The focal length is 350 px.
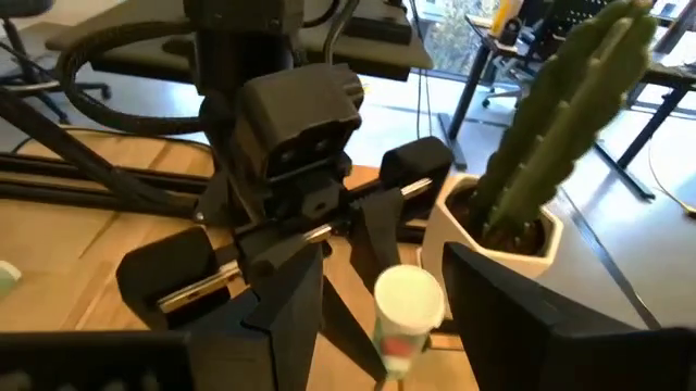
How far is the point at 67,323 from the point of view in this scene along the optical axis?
0.352 meters

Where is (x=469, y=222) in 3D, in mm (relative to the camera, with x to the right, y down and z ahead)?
(125, 30, 385)

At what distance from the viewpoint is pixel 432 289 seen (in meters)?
0.138

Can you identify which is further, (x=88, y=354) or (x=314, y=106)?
(x=314, y=106)

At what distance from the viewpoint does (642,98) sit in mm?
3147

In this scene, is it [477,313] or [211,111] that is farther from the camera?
[211,111]

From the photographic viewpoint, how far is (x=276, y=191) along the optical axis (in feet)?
0.608

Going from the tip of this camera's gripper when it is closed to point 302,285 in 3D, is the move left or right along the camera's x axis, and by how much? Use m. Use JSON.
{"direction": "left", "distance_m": 0.022}

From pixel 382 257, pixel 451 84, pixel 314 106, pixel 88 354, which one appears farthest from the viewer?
pixel 451 84

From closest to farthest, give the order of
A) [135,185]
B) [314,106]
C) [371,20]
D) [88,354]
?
[88,354] < [314,106] < [135,185] < [371,20]

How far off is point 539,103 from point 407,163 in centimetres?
13.6

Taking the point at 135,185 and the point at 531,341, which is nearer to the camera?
the point at 531,341

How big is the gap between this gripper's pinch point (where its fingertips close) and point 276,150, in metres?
0.071

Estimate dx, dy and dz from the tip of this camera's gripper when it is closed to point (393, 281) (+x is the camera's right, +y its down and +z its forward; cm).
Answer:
(0.5, 1.6, 3.1)

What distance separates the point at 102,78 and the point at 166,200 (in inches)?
95.49

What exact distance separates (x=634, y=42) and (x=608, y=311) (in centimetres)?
181.2

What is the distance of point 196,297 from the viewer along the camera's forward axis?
0.533 ft

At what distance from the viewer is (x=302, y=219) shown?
0.610 feet

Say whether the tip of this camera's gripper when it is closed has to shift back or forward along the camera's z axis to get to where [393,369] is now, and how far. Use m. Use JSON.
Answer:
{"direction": "forward", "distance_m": 0.050}

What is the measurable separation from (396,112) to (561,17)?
1267 millimetres

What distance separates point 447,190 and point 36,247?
1.593ft

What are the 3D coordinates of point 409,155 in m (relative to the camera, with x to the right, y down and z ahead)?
(0.034, -0.025, 0.222)

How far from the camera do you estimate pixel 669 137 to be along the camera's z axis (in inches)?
126.96

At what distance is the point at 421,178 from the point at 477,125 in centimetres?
277.1

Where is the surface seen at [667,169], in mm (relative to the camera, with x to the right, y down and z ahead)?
(2473, -199, 2762)

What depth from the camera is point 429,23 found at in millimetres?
3141

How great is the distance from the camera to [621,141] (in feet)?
9.567
